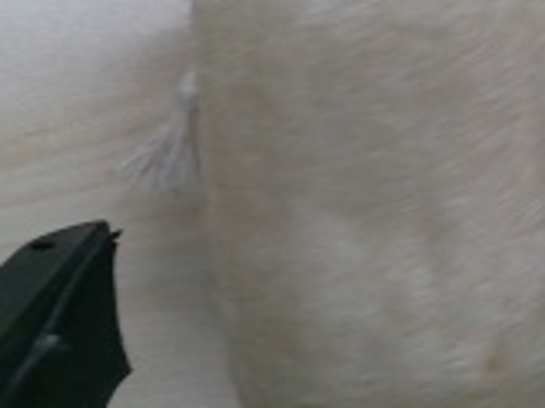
(1) Could you estimate how far the fuzzy beige roll at column 410, row 220 is from the camera?
A: 8.9 cm
B: 17.4 cm
C: 66.9 cm
D: 34.1 cm
Solution: A
(2) Depth estimate for the point at column 436, row 124, please.
A: 8.6 cm
B: 4.9 cm
Solution: A
(3) Tell me: the point at column 74, row 94 or the point at column 204, row 1, which is nearer the camera?
A: the point at column 74, row 94
B: the point at column 204, row 1
Solution: B
(4) Find the distance between the fuzzy beige roll at column 410, row 220 and the point at column 460, row 190. Use cm.
Solution: 0.7 cm
(5) What depth would a depth sensor at the camera report for the point at column 460, row 190?
A: 13.4 cm
B: 20.4 cm
C: 31.1 cm
D: 8.8 cm
Solution: D
